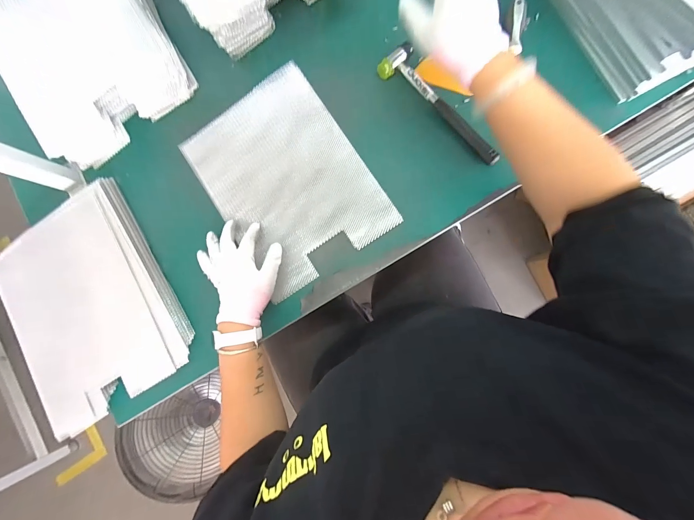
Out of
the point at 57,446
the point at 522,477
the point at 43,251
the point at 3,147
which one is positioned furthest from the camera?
the point at 57,446

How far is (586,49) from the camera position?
17.84 inches

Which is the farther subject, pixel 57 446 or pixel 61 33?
pixel 57 446

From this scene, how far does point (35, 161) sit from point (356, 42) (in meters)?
0.577

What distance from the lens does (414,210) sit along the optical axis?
554 millimetres

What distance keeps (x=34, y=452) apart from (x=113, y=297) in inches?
47.94

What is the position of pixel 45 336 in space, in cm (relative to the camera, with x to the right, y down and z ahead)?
(-54.3, 13.8, 53.3)

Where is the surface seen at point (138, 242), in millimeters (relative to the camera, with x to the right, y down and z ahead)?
(-363, -31, 515)

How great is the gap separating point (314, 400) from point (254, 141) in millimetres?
424

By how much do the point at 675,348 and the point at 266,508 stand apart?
31.7 centimetres

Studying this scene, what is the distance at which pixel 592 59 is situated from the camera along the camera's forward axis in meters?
0.452

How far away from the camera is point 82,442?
4.406 feet

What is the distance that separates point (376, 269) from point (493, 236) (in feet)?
2.830

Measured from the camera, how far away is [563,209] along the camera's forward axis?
32.4cm

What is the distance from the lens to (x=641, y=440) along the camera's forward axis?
16.5 centimetres

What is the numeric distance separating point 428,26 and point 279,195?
0.310m

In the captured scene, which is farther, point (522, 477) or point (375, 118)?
point (375, 118)

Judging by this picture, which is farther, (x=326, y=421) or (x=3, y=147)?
(x=3, y=147)

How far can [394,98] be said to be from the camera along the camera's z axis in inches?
20.40

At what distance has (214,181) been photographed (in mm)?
509

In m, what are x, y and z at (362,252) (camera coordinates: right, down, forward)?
(0.025, -0.013, 0.476)

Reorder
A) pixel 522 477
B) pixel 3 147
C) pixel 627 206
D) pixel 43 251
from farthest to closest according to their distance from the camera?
pixel 43 251 > pixel 3 147 > pixel 627 206 > pixel 522 477

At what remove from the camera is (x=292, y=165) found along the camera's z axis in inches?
19.81
